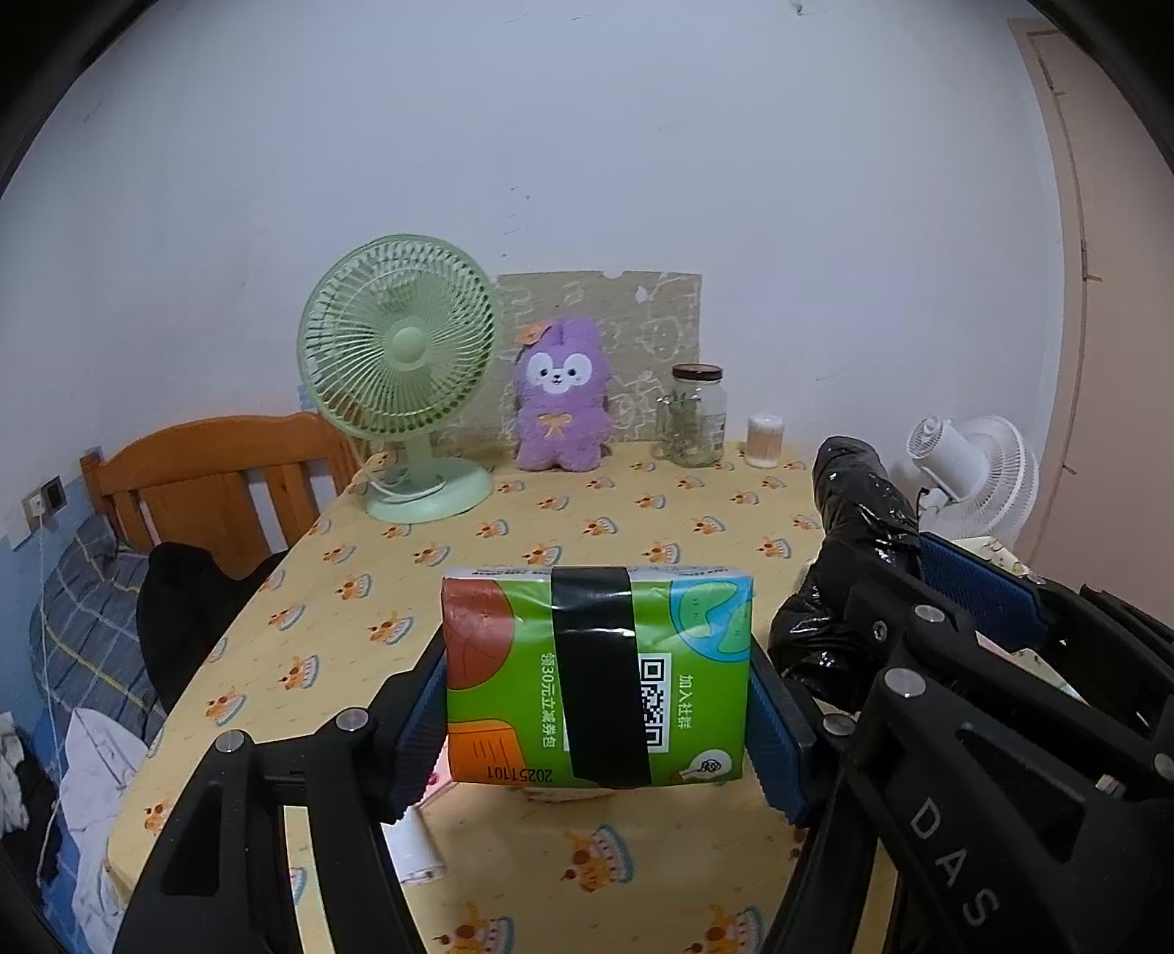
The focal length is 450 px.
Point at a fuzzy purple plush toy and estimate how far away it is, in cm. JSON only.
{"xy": [562, 404], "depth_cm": 59.9}
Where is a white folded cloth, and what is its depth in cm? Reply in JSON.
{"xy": [419, 845], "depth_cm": 17.1}
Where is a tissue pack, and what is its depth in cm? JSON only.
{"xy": [599, 679], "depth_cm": 9.4}
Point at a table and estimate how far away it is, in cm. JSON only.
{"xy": [514, 544], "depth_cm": 46.3}
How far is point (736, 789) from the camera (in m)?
0.213
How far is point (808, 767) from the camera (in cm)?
6.2
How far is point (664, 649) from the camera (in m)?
0.094
